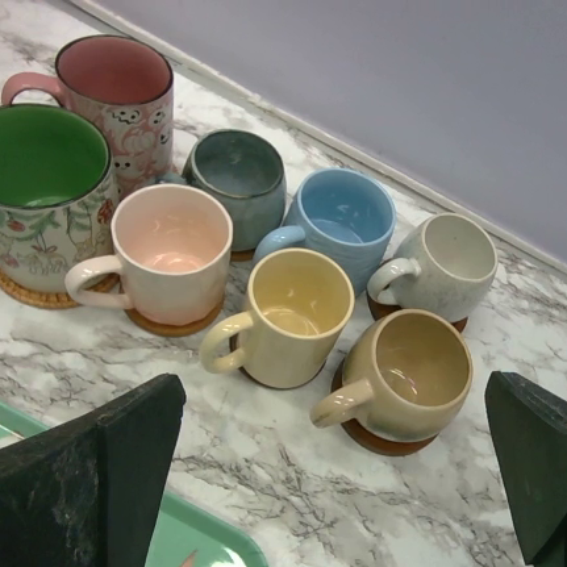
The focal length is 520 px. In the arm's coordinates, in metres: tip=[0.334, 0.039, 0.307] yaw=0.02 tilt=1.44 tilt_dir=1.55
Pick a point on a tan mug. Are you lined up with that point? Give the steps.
Tan mug: pixel (409, 365)
Going straight down, the gripper lands at: (233, 539)
Gap right in the picture ~ 0.135 m
Gap up in the picture ~ 0.143 m
Picture right, in the arm's axes = (cos(yaw), sin(yaw)) = (cos(0.02), sin(0.02)) = (1.000, 0.020)
Picture up, in the arm's axes = (-sin(yaw), cos(yaw)) = (-0.020, 1.000)
Move = gap right * picture right + gap up * picture up = 0.135 * (1.000, 0.020) + 0.143 * (-0.020, 1.000) = (0.132, 0.146) m
Goal = tip + move = (0.334, 0.039) + (0.132, 0.146) = (0.466, 0.185) m
Distance to move = sqrt(0.132**2 + 0.146**2) = 0.197 m
Lined up (within 0.02 m)? 0.197 >= 0.02, so no
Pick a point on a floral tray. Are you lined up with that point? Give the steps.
Floral tray: pixel (204, 562)
Going straight down, the gripper lands at: (233, 539)
Gap right in the picture ~ -0.017 m
Gap up in the picture ~ -0.016 m
Picture right, in the arm's axes = (cos(yaw), sin(yaw)) = (cos(0.02), sin(0.02)) = (1.000, 0.020)
Picture up, in the arm's axes = (-sin(yaw), cos(yaw)) = (-0.020, 1.000)
Move = gap right * picture right + gap up * picture up = -0.017 * (1.000, 0.020) + (-0.016) * (-0.020, 1.000) = (-0.017, -0.016) m
Goal = tip + move = (0.334, 0.039) + (-0.017, -0.016) = (0.317, 0.023) m
Distance to move = sqrt((-0.017)**2 + (-0.016)**2) = 0.023 m
Lined up (within 0.02 m)? 0.023 >= 0.02, so no
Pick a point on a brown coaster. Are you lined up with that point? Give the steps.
Brown coaster: pixel (46, 301)
Going straight down, the gripper lands at: (233, 539)
Gap right in the picture ~ -0.172 m
Gap up in the picture ~ 0.176 m
Picture right, in the arm's axes = (cos(yaw), sin(yaw)) = (cos(0.02), sin(0.02)) = (1.000, 0.020)
Picture up, in the arm's axes = (-sin(yaw), cos(yaw)) = (-0.020, 1.000)
Move = gap right * picture right + gap up * picture up = -0.172 * (1.000, 0.020) + 0.176 * (-0.020, 1.000) = (-0.176, 0.173) m
Goal = tip + move = (0.334, 0.039) + (-0.176, 0.173) = (0.158, 0.212) m
Distance to move = sqrt((-0.176)**2 + 0.173**2) = 0.247 m
Lined up (within 0.02 m)? 0.247 >= 0.02, so no
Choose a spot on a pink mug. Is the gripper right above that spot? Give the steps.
Pink mug: pixel (113, 79)
Going straight down, the gripper lands at: (233, 539)
Gap right in the picture ~ -0.150 m
Gap up in the picture ~ 0.346 m
Picture right, in the arm's axes = (cos(yaw), sin(yaw)) = (cos(0.02), sin(0.02)) = (1.000, 0.020)
Picture up, in the arm's axes = (-sin(yaw), cos(yaw)) = (-0.020, 1.000)
Move = gap right * picture right + gap up * picture up = -0.150 * (1.000, 0.020) + 0.346 * (-0.020, 1.000) = (-0.157, 0.343) m
Goal = tip + move = (0.334, 0.039) + (-0.157, 0.343) = (0.177, 0.382) m
Distance to move = sqrt((-0.157)**2 + 0.343**2) = 0.377 m
Lined up (within 0.02 m)? 0.377 >= 0.02, so no
